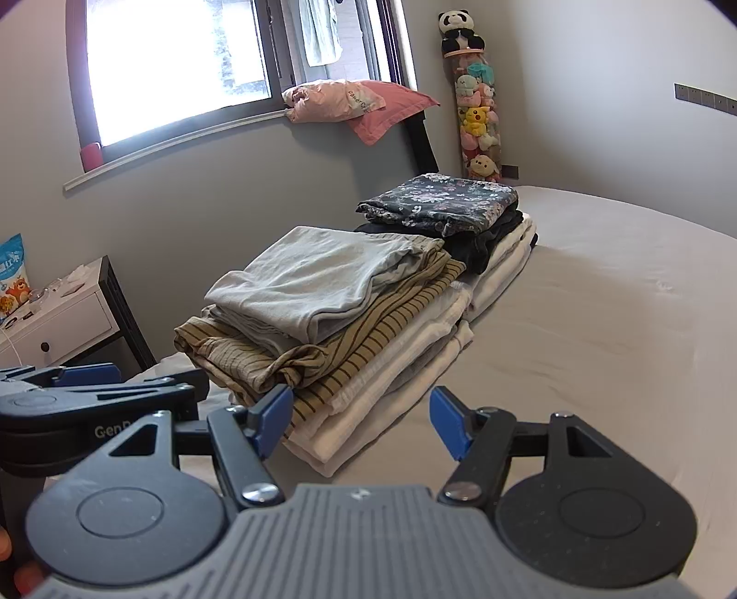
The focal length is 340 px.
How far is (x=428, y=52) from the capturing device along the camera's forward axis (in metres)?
1.616

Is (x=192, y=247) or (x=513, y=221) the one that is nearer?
(x=513, y=221)

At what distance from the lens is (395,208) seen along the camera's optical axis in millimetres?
564

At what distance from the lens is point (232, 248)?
4.421 feet

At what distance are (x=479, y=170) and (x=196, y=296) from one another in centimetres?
176.5

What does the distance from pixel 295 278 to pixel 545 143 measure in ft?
6.677

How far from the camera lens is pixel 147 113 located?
1.001 meters

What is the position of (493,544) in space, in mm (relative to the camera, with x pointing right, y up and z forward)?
(20, -36, 41)

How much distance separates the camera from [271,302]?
0.344 m

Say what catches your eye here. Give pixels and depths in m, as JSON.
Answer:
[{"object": "floral garment", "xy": [442, 200], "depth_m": 0.574}]

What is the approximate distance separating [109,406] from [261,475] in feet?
0.246

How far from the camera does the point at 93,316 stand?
71.8 centimetres

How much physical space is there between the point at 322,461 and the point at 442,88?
217.5 centimetres

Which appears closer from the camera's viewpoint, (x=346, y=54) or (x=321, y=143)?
(x=321, y=143)

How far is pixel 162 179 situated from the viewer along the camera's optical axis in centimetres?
105.6

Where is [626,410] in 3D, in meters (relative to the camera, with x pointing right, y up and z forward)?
(0.337, -0.126, 0.331)

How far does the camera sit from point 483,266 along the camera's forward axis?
1.611ft

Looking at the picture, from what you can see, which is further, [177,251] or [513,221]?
[177,251]
